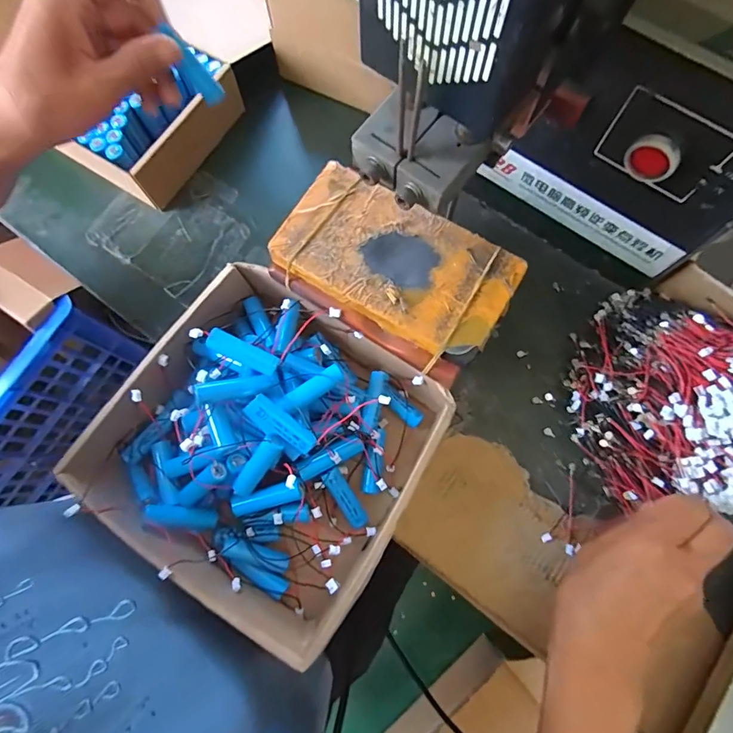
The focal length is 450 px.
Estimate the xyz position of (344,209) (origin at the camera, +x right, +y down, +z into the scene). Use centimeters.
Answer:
(-1.5, -10.5, 30.3)

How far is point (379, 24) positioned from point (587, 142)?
0.615 feet

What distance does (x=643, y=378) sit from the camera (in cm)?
33.5

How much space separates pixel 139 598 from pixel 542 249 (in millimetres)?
401

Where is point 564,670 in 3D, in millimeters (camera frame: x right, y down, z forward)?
(113, 172, 256)

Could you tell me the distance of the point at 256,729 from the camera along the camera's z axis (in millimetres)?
282

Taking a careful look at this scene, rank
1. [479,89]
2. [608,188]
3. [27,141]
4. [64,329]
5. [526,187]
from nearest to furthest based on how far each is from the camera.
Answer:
[479,89] → [27,141] → [608,188] → [526,187] → [64,329]

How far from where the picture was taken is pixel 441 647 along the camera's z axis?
3.207 ft

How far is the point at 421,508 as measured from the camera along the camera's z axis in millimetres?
346

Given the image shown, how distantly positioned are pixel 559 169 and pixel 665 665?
1.182 feet

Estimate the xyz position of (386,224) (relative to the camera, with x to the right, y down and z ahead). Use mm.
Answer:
(13, -94, 299)

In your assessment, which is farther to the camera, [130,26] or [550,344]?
[550,344]

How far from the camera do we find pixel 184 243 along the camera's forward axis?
410 millimetres

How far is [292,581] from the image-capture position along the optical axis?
1.072 feet

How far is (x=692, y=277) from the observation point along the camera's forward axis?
344 mm

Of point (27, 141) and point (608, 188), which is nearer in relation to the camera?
point (27, 141)

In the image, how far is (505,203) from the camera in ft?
1.321

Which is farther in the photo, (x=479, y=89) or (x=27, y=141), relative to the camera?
(x=27, y=141)

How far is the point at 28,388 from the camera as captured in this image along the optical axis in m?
0.758

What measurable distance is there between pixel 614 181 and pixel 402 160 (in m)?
0.185

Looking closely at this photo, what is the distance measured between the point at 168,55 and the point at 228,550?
0.327 m

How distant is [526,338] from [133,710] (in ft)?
1.144

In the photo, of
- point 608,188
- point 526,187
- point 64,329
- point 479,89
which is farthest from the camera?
point 64,329
